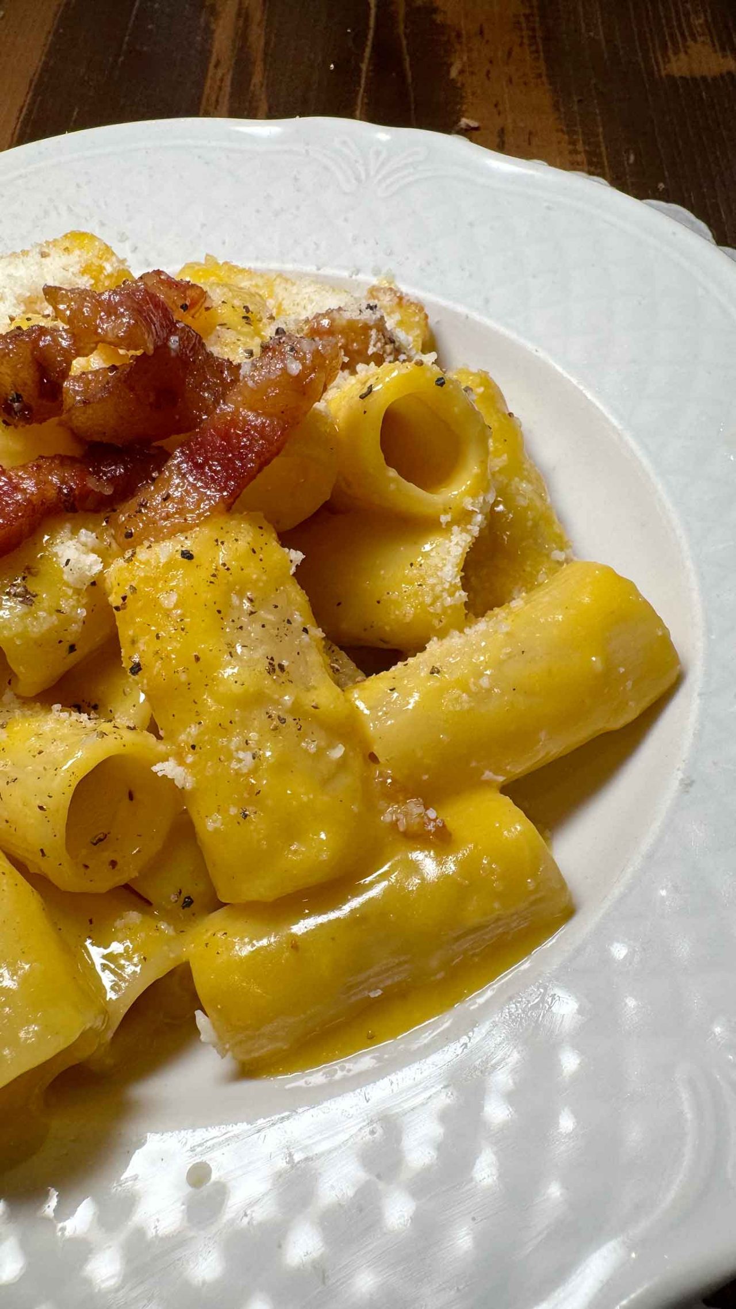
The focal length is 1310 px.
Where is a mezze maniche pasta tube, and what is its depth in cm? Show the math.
Location: (245, 705)
Edge pixels: (185, 533), (305, 884)
Size in pixels = √((305 − 185)² + (884 − 533)²) = 371 px
Actual size ≈ 4.3 cm
Distance from the camera = focal length × actual size ÷ size in pixels = 1310 × 4.3 ÷ 371 = 15.2 cm
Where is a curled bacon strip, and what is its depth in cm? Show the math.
Location: (232, 440)
Edge pixels: (127, 544), (332, 340)
Size in pixels = √((332 − 127)² + (544 − 340)²) = 289 px
Actual size ≈ 3.5 cm
Distance from the camera = focal length × actual size ÷ size in pixels = 1310 × 3.5 ÷ 289 = 15.9 cm
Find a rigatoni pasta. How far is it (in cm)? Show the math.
Location: (374, 930)
Edge pixels: (206, 1008), (546, 848)
Size in pixels = √((546 − 206)² + (1008 − 848)²) = 376 px
Actual size ≈ 4.5 cm
Distance from the camera = focal length × actual size ÷ size in pixels = 1310 × 4.5 ÷ 376 = 15.7 cm
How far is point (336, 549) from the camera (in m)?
0.18
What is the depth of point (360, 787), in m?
0.16
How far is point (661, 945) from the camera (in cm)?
15.8
